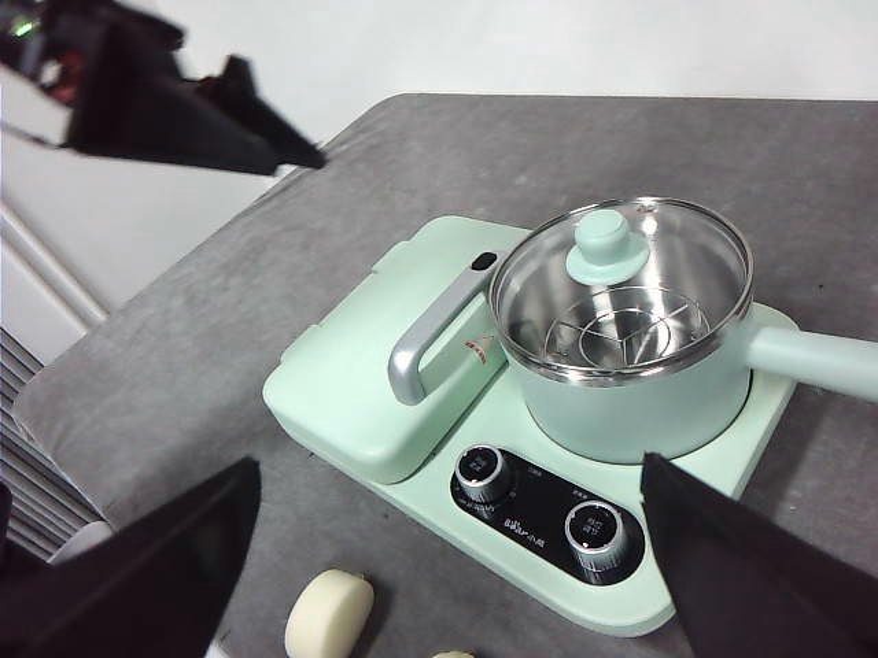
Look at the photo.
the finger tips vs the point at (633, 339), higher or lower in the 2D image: lower
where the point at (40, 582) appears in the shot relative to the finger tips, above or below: below
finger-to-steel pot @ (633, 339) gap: 0.28 m
